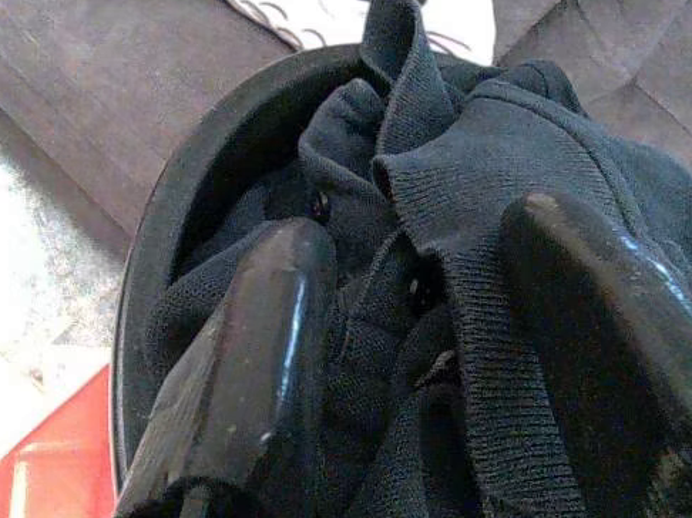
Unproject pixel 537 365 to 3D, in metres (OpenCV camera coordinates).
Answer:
(0.031, 0.017, 0.095)

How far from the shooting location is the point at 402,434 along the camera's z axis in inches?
4.08

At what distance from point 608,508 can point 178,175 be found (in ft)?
0.433

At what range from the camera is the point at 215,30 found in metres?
0.588

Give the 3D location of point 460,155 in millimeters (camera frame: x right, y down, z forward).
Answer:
(26, -24, 131)

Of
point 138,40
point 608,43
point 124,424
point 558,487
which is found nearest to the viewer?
point 558,487

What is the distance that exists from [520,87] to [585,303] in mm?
120

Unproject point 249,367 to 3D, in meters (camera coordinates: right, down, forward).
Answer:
(-0.010, 0.012, 0.063)

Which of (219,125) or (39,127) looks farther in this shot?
(39,127)

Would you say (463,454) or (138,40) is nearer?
(463,454)

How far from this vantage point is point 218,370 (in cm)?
6.3

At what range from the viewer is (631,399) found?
0.065 meters

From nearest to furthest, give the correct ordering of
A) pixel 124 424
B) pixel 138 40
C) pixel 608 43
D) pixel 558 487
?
pixel 558 487
pixel 124 424
pixel 138 40
pixel 608 43

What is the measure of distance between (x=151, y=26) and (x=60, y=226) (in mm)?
427

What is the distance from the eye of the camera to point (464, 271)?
0.346 feet

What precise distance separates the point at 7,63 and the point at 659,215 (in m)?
0.633

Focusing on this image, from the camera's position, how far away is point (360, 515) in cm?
9.4

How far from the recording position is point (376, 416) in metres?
0.114

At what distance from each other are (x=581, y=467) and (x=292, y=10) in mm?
575

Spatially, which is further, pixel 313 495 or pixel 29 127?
pixel 29 127

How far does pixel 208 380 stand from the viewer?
62mm

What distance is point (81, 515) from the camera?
0.338 meters

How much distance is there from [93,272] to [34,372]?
168 millimetres
